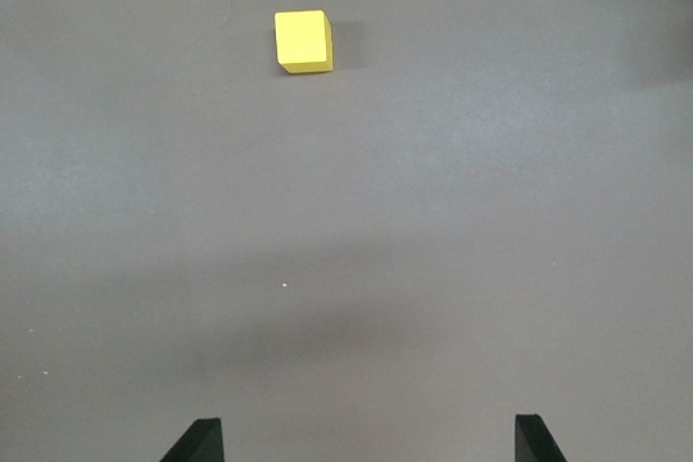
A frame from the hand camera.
distance from fingertips to the bright yellow block @ (303, 31) - 424 millimetres
